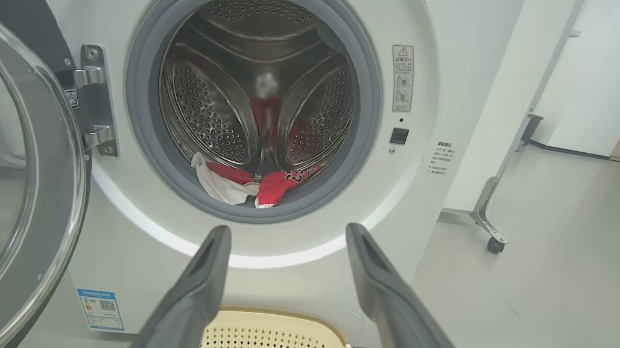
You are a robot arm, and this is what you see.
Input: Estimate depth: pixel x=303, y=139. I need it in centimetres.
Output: 78.9 cm
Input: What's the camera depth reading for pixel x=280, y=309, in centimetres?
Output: 53.9 cm
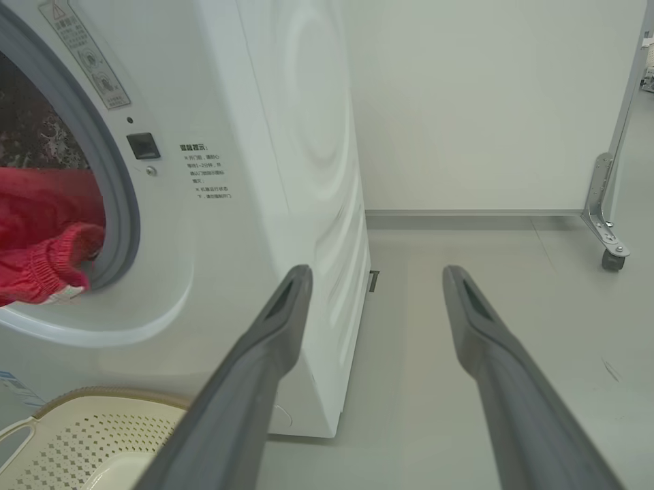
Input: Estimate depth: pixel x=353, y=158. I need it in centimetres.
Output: 71.2 cm
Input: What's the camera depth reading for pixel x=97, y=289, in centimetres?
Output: 43.1 cm
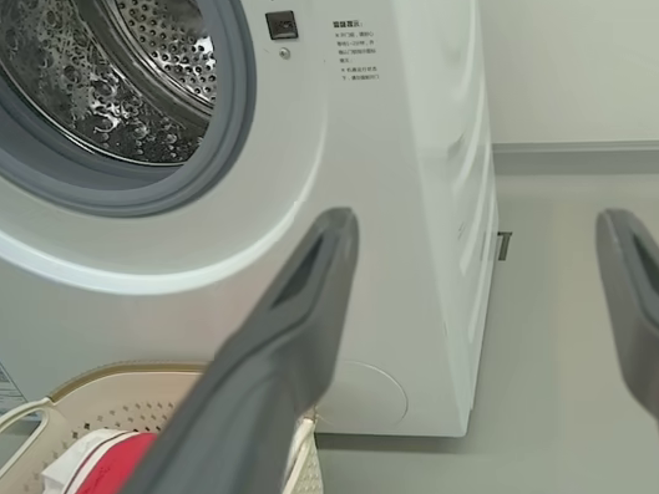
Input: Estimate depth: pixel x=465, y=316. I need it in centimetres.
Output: 68.9 cm
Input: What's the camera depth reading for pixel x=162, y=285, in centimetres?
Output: 66.4 cm
